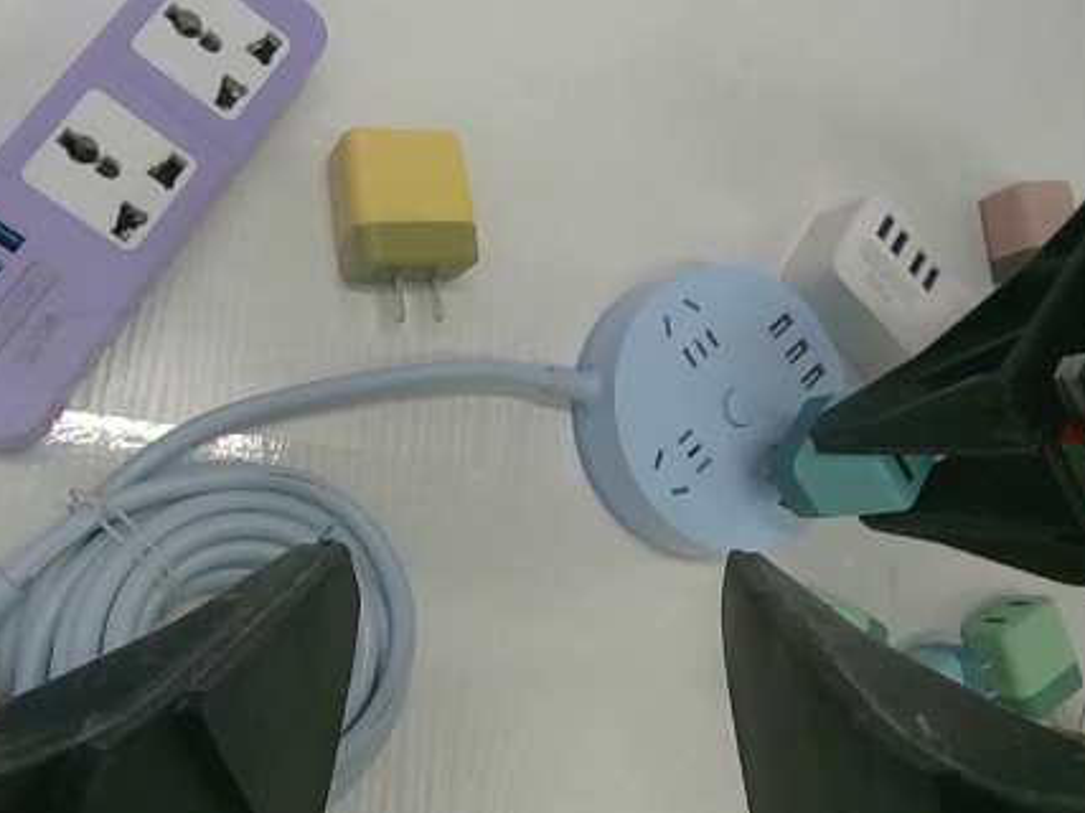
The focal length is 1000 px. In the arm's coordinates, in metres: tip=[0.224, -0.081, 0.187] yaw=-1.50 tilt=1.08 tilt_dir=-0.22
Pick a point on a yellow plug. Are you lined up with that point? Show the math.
Yellow plug: pixel (405, 214)
Going straight down, the gripper lands at: (283, 561)
Error right in the image ≈ 0.027 m
Error up in the image ≈ 0.107 m
Image right, in the arm's axes = (cos(yaw), sin(yaw)) = (cos(-1.50), sin(-1.50)) = (0.071, -0.997)
Image up, in the arm's axes = (-sin(yaw), cos(yaw)) = (0.997, 0.071)
Move = error right × image right + error up × image up = 0.027 × (0.071, -0.997) + 0.107 × (0.997, 0.071) = (0.109, -0.019) m
New position = tip + move = (0.224, -0.081) + (0.109, -0.019) = (0.333, -0.100) m
Length of the move = √(0.109² + (-0.019)²) = 0.111 m
Lined up (within 0.02 m)? 0.111 ≥ 0.02, so no
